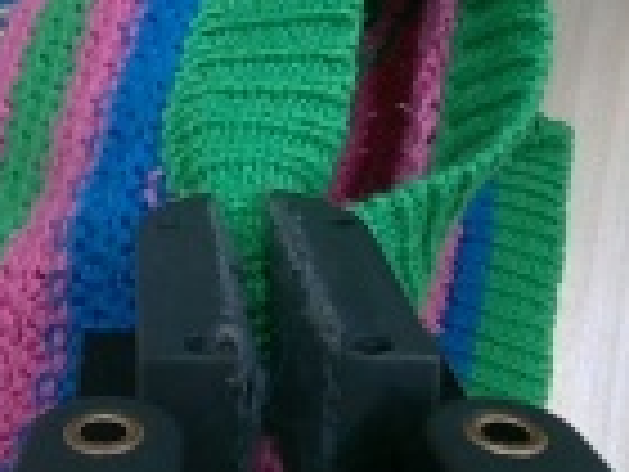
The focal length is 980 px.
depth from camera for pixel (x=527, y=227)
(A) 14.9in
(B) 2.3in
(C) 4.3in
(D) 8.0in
(D) 8.0in

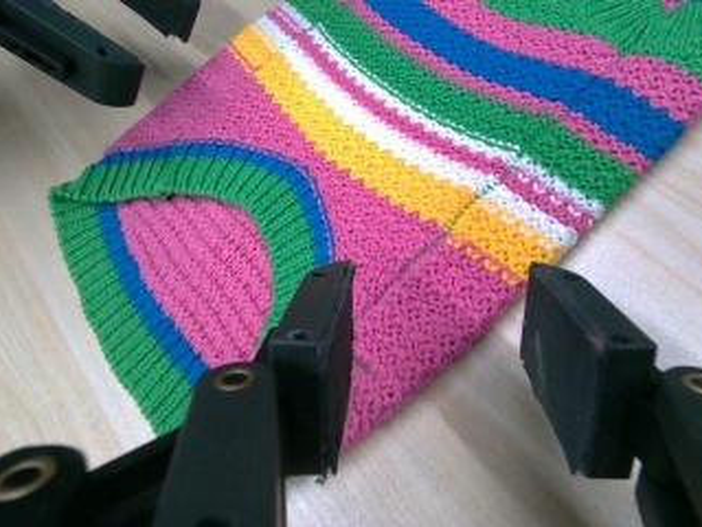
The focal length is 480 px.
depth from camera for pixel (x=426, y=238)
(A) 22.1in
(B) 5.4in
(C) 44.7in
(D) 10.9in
(B) 5.4in

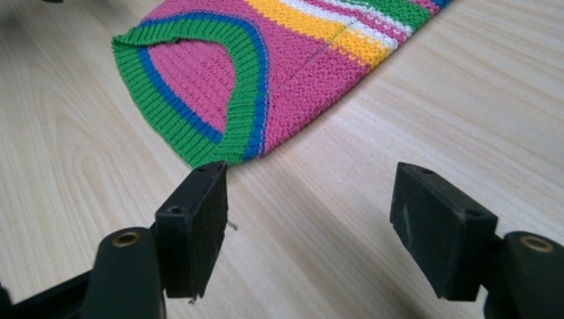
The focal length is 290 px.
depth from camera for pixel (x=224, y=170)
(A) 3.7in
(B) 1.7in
(A) 3.7in

